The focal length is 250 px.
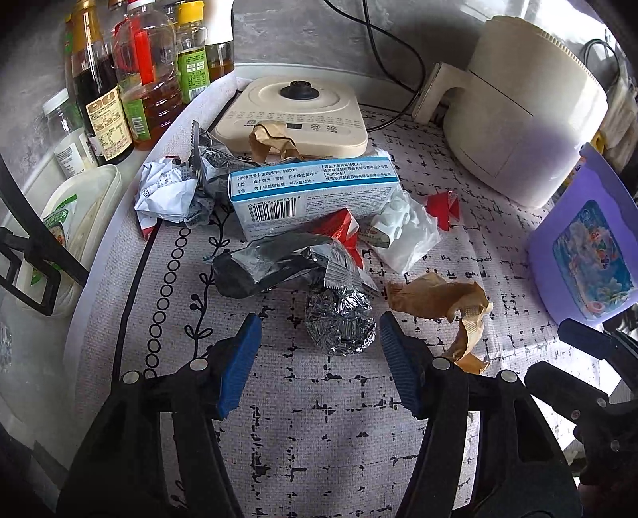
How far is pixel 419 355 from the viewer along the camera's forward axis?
0.078m

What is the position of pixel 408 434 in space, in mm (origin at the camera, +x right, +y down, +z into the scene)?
(59, 119, 123)

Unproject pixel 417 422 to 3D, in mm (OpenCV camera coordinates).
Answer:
(66, 112, 127)

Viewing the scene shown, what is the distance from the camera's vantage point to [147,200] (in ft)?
0.452

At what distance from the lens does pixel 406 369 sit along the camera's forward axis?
75mm

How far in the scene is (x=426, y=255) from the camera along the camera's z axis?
20.4 cm

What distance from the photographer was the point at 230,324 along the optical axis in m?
0.151

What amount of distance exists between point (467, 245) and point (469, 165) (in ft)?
0.468

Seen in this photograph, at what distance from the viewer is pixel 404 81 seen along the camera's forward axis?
1.112 ft

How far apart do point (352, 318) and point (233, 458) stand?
11.5cm

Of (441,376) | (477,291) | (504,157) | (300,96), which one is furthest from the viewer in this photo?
(300,96)

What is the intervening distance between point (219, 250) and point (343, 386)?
0.133 metres

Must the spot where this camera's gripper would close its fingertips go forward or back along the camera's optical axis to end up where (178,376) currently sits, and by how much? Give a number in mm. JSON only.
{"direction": "back", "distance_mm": 64}

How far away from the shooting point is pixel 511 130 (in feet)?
0.656

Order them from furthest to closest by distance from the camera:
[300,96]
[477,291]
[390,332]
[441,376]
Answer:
1. [300,96]
2. [477,291]
3. [390,332]
4. [441,376]

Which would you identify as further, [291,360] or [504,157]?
[504,157]

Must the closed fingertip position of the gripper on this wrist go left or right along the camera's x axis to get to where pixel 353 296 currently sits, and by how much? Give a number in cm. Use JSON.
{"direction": "right", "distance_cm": 1.8}

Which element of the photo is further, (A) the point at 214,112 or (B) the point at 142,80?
(A) the point at 214,112

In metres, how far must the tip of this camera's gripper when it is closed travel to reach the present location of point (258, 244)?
0.055

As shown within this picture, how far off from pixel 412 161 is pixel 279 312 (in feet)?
0.806

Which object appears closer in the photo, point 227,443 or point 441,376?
point 441,376

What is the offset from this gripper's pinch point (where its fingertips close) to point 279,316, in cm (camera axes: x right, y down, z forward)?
(-2.6, 0.6, 2.9)

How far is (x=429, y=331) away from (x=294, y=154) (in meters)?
0.163

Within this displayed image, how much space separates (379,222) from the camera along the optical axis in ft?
0.582

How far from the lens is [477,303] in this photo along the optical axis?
0.114 meters

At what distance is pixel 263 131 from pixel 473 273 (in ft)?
0.728

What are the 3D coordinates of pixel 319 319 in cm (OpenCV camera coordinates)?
(0.0, 3.5, 13.1)
